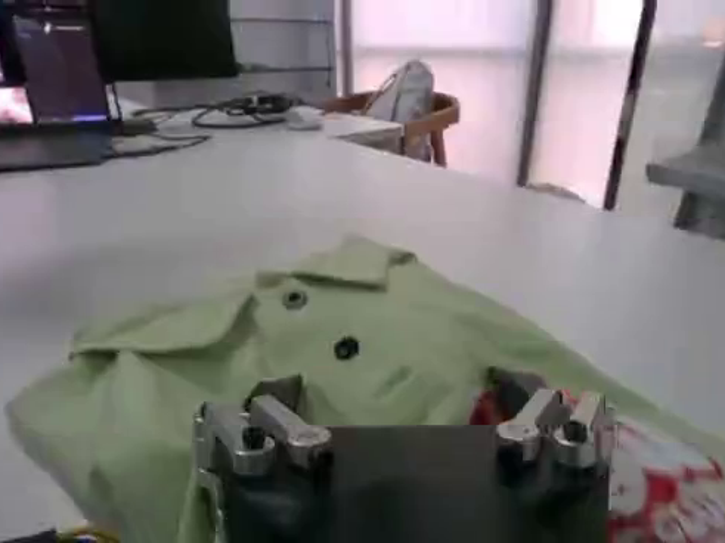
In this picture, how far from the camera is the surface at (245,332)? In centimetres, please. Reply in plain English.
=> The range from the camera to the surface at (245,332) is 28.5 cm.
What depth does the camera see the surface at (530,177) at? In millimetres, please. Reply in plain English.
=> Looking through the camera, the surface at (530,177) is about 1903 mm away.
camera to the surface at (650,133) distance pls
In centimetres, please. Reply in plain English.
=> The camera is separated from the surface at (650,133) by 106.4 cm.
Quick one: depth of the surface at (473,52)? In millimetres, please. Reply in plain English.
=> Along the camera's viewing axis, the surface at (473,52) is 1984 mm out.
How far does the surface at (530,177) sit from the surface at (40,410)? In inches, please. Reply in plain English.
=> The surface at (40,410) and the surface at (530,177) sit about 75.1 in from each other.
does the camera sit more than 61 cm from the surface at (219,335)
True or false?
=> false
